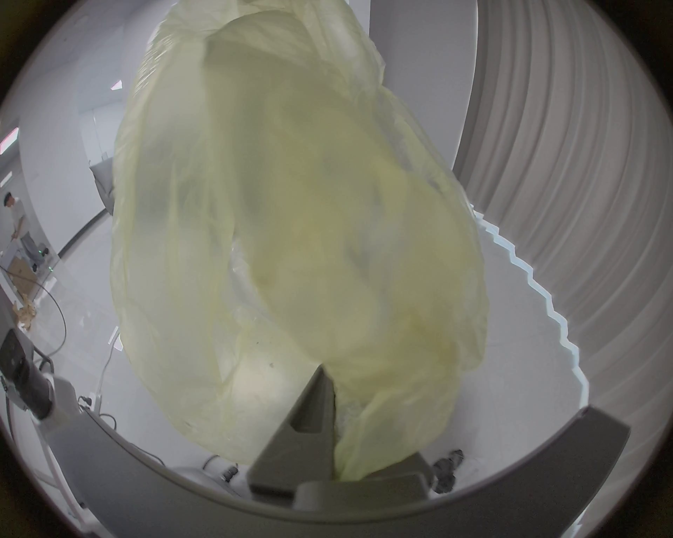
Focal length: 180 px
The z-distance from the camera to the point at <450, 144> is 1.45 m.
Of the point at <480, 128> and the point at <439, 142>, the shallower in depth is the point at <480, 128>.
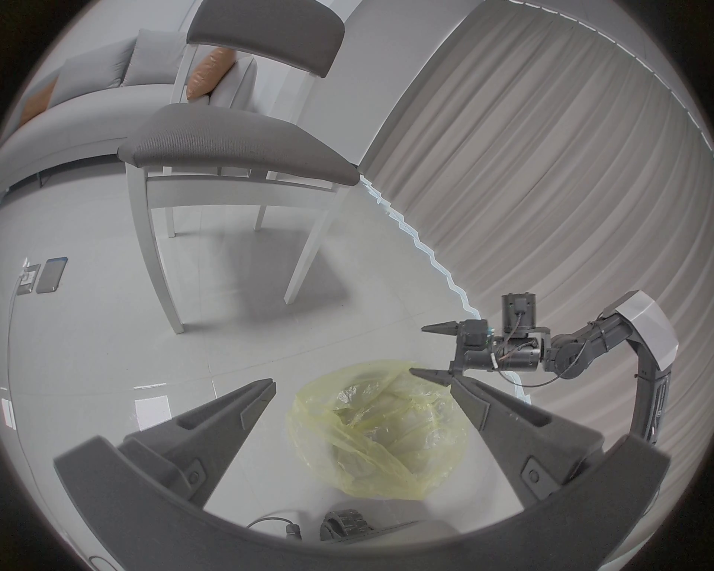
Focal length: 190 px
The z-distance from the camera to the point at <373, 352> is 0.65 m.
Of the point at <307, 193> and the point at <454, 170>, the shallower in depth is the point at <307, 193>.
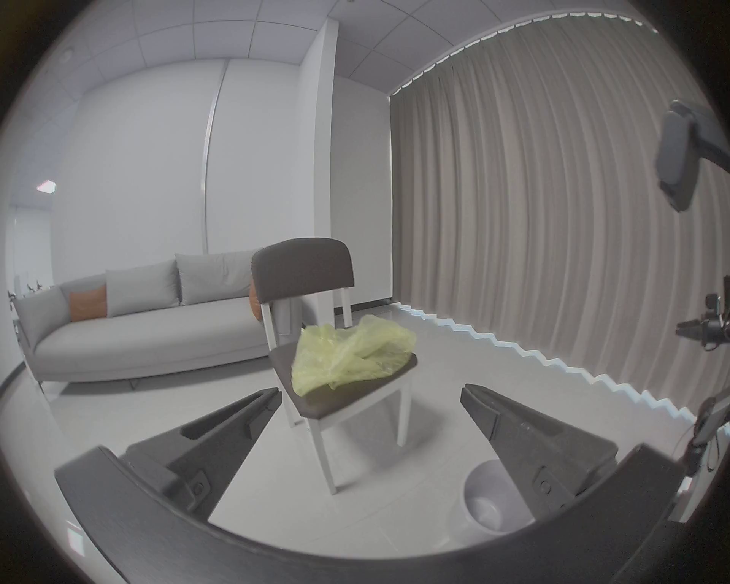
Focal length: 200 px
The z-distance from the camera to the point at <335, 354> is 0.44 m.
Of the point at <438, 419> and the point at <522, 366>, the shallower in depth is the point at <438, 419>.
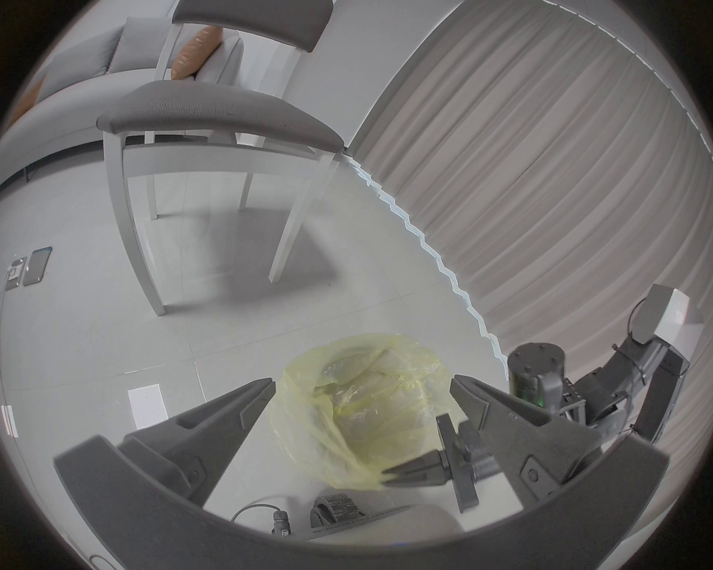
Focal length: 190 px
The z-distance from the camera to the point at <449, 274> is 1.39 m.
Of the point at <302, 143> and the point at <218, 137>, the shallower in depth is the point at <218, 137>.
